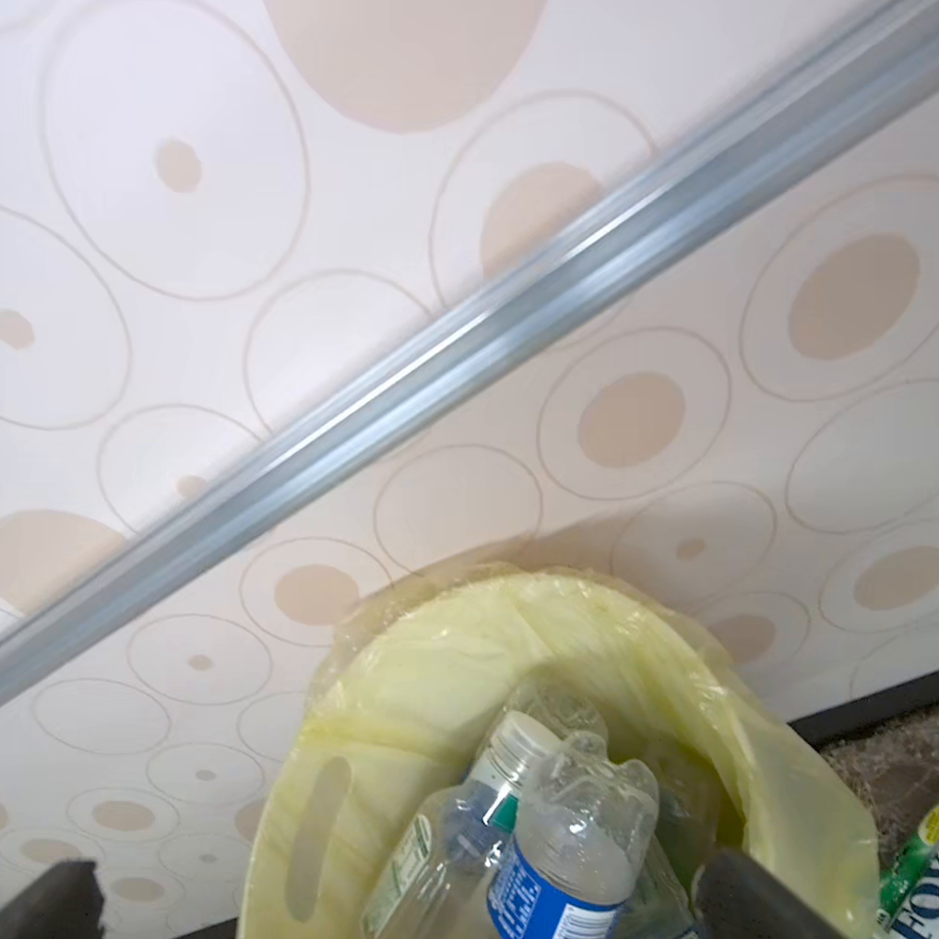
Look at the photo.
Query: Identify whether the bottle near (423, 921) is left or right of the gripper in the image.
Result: Right
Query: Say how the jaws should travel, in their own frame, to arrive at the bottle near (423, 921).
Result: Right: 0.015 metres, then down: 0.244 metres, then forward: 0.152 metres
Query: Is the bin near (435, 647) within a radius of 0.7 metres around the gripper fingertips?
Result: Yes
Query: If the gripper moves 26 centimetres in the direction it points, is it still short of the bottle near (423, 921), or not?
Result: No
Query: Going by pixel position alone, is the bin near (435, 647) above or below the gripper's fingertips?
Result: Above
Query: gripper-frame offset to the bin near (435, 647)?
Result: Right: 0.026 metres, then down: 0.151 metres, then forward: 0.259 metres
